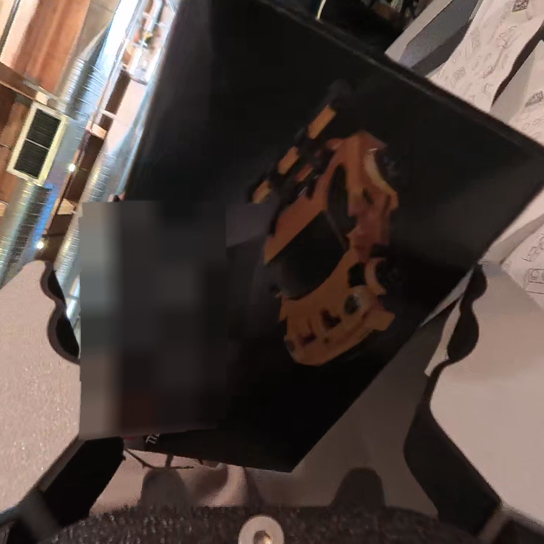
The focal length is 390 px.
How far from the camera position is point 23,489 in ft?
0.19

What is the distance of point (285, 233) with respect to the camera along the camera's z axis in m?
0.09

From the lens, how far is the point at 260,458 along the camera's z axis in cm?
14.9

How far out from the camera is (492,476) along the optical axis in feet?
0.20

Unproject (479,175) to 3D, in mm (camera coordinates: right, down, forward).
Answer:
(46, -21, 87)

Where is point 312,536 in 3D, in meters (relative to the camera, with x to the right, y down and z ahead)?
(0.005, 0.034, 0.050)

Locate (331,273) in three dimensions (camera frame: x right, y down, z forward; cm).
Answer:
(1.5, 0.1, 10.0)

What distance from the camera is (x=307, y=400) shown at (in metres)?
0.13

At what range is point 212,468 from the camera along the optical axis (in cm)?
41.5

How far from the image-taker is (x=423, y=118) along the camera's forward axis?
0.263 ft

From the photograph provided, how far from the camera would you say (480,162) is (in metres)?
0.09

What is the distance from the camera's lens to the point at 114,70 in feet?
14.38
